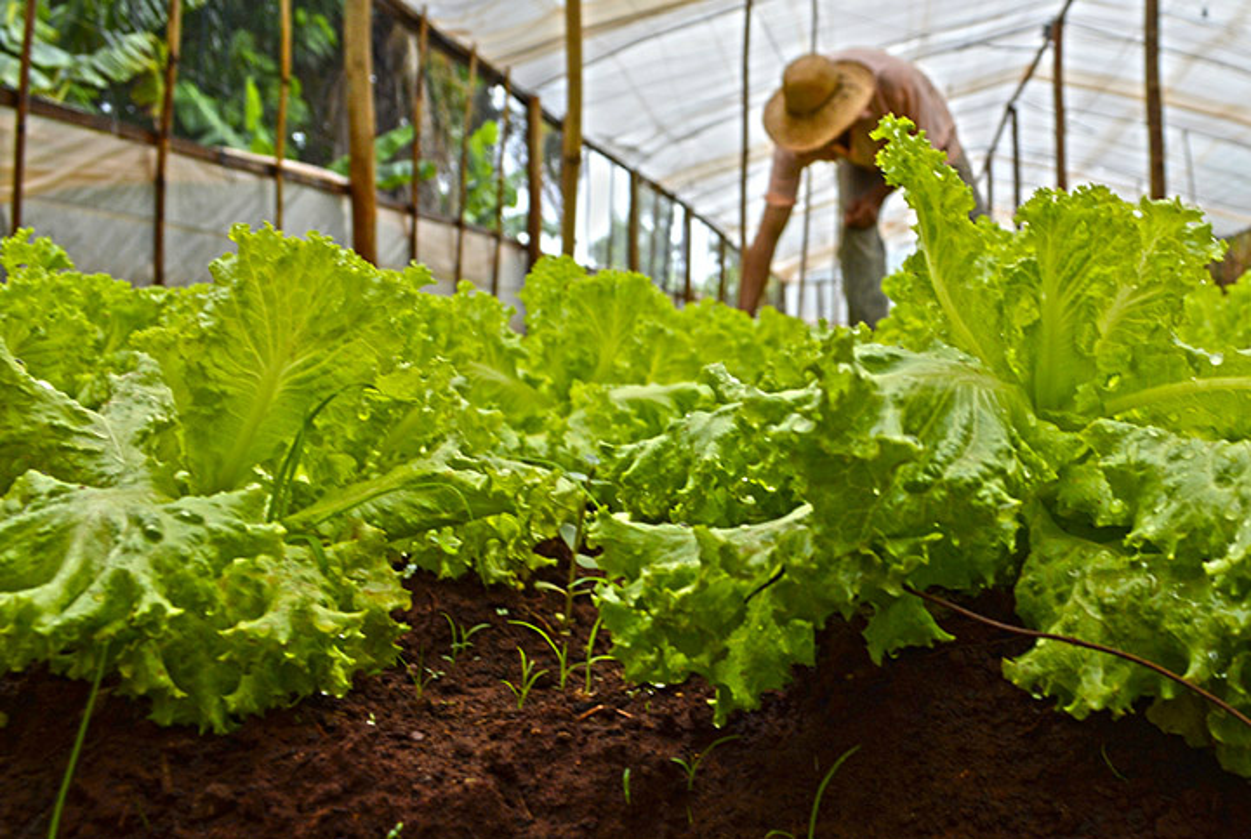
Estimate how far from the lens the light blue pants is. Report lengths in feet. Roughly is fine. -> 16 ft.
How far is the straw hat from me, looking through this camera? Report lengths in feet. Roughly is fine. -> 15 ft.
